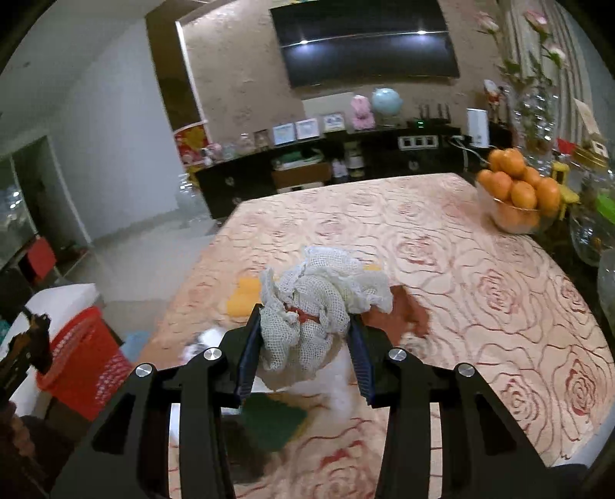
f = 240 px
farther from viewpoint the point at x=208, y=112 vs the point at x=376, y=362:
the point at x=208, y=112
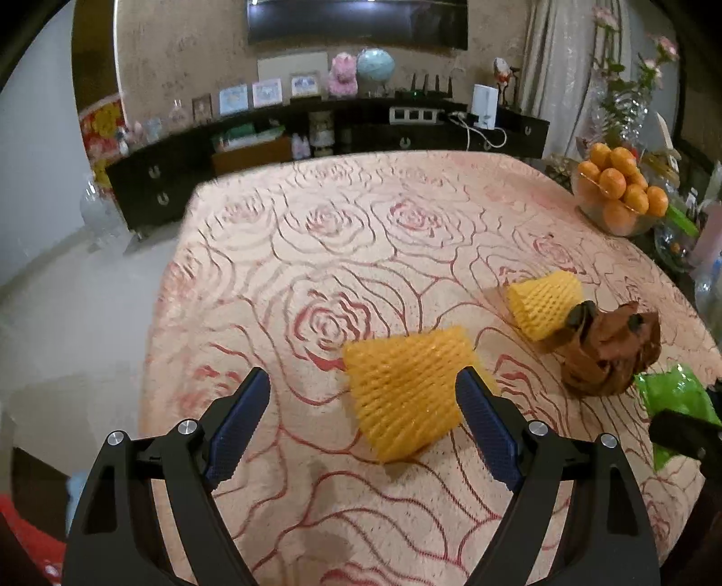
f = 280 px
farther from viewpoint the point at x=146, y=141 vs the point at x=413, y=366:
the point at x=146, y=141
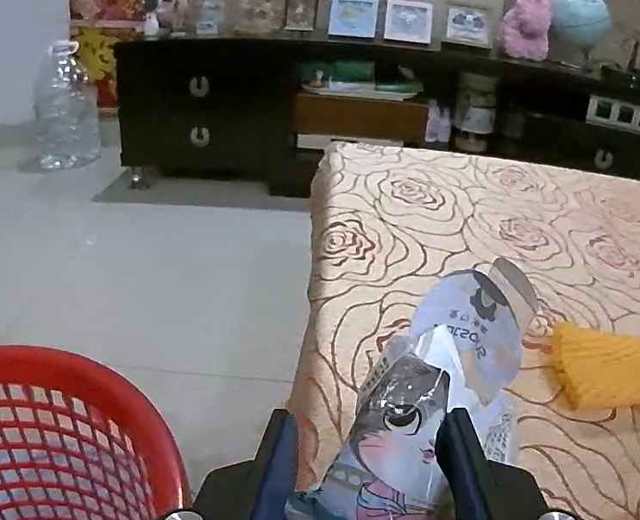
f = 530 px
farther from viewpoint the point at x=63, y=57 vs the point at x=475, y=40:
the point at x=63, y=57
